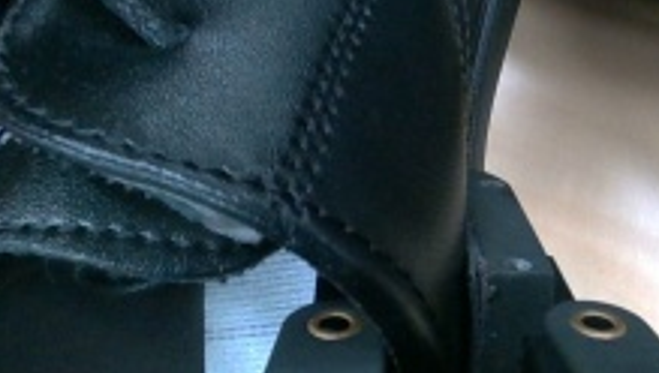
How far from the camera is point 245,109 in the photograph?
75 mm

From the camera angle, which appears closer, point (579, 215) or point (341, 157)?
point (341, 157)

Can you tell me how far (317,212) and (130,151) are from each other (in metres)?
0.021

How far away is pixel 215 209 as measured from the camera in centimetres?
6.9

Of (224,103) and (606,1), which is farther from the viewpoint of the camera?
(606,1)

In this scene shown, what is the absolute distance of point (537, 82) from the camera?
265mm

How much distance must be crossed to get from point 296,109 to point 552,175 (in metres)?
0.201

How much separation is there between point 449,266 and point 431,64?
0.028 meters

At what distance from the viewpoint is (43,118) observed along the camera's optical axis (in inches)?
2.90

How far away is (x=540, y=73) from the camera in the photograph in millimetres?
265

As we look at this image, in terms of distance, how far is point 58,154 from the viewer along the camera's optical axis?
0.073 meters

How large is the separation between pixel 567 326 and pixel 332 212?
29mm

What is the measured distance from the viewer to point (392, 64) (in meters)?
0.085

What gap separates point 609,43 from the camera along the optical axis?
0.825 ft

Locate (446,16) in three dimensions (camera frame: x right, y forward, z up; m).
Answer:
(0.018, 0.097, 0.025)

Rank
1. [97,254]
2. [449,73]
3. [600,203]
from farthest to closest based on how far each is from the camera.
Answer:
[600,203], [449,73], [97,254]

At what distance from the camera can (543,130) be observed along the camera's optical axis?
0.260 metres

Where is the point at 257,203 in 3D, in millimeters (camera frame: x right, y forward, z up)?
(-7, 69, -2)

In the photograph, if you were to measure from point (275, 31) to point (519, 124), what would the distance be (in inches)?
7.99

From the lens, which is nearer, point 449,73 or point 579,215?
point 449,73

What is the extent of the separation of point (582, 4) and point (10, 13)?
0.767ft

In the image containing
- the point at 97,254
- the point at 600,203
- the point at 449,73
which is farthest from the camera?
the point at 600,203

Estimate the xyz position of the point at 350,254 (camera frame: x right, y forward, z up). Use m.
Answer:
(0.002, 0.071, -0.007)
